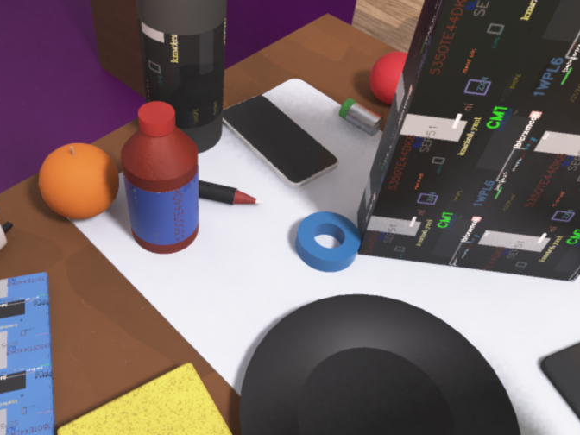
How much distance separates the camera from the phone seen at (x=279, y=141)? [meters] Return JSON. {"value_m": 0.666}
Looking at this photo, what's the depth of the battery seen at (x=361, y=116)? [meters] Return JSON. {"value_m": 0.692}
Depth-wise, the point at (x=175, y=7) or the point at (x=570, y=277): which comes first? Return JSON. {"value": "point at (x=175, y=7)"}
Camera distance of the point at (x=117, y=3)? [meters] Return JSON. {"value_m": 1.734}
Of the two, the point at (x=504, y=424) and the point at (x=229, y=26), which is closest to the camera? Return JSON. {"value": "point at (x=504, y=424)"}
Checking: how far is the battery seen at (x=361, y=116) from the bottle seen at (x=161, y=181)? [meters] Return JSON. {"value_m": 0.307}
